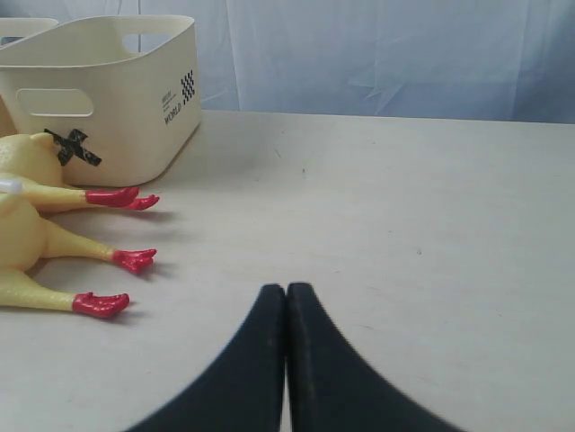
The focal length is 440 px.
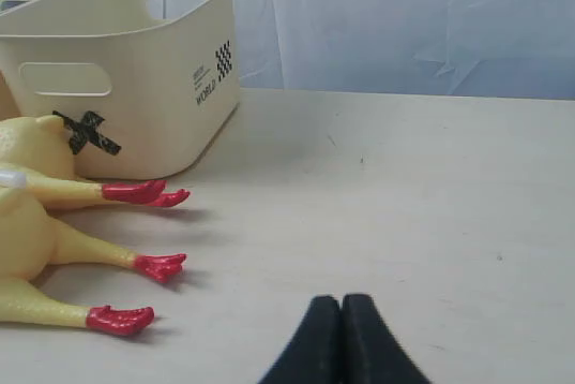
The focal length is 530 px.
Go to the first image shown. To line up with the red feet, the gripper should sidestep left.
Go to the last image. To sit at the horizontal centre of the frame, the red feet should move right.
